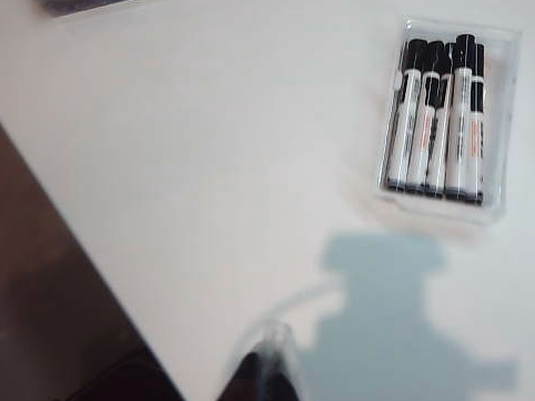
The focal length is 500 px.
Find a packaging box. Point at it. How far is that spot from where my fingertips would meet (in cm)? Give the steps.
Where the fingertips would meet: pixel (264, 360), depth ≈ 9.6 cm
Packaging box: pixel (505, 121), depth ≈ 42.9 cm
Forward = object depth − fingertip depth = 42.9 − 9.6 = 33.3 cm
Right of the fingertips ≈ 17.3 cm
Down from the fingertips ≈ -7.3 cm
Distance = √(forward² + right² + down²) = √(33.3² + 17.3² + (-7.3)²) = 38.2 cm
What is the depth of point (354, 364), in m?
0.385
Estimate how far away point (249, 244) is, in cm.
41.6
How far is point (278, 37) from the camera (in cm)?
46.9
